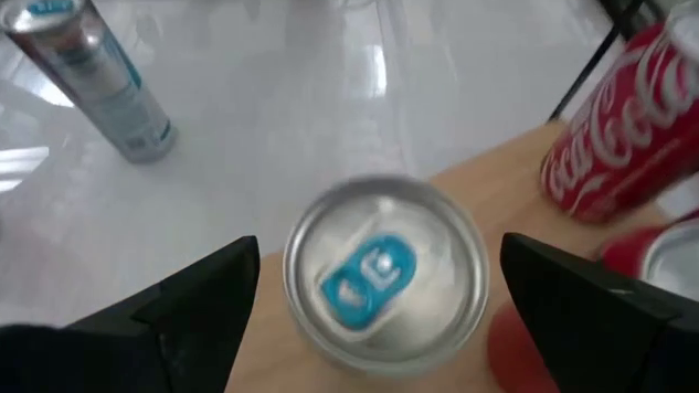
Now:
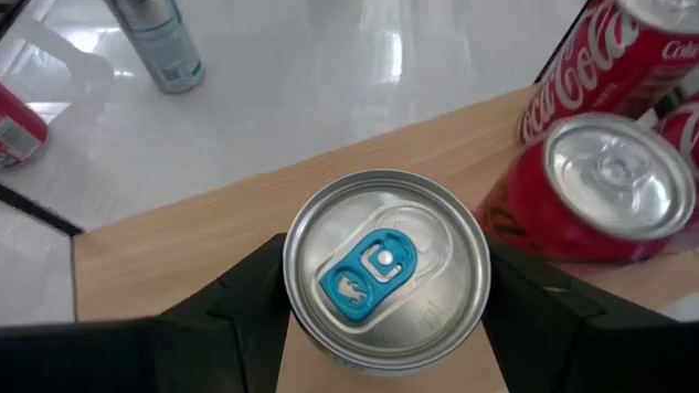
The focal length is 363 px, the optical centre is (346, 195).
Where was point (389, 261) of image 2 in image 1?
moved
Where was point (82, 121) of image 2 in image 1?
[36, 205]
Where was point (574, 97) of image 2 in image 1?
[620, 153]
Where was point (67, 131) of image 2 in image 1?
[20, 218]
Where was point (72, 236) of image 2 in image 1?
hidden
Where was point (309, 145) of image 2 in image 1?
[301, 210]
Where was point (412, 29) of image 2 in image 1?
[402, 61]
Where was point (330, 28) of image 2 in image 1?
[312, 68]
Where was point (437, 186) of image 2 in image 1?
moved
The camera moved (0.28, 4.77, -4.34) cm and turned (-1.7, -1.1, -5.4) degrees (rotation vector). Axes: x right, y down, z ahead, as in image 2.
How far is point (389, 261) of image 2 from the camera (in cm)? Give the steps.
Match in image 1: it moved, so can't triangulate
Estimated depth: about 9.1 cm
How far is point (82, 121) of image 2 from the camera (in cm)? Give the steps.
Match in image 1: (36, 205)
Lens distortion: small
Without the rotation = (36, 205) rotated by (1.7, 1.1, 5.4) degrees = (49, 166)
Disparity in y = 166 - 121 = 45 px
Pixels from centre = 166 - 195 = -29 px
Depth = (focal length * move down - pixels from centre * move ahead) / disparity = (363 * 4.77 - (-29) * (-4.34)) / 45 = (1731.51 - 125.86) / 45 = 1605.65 / 45 = 35.7 cm
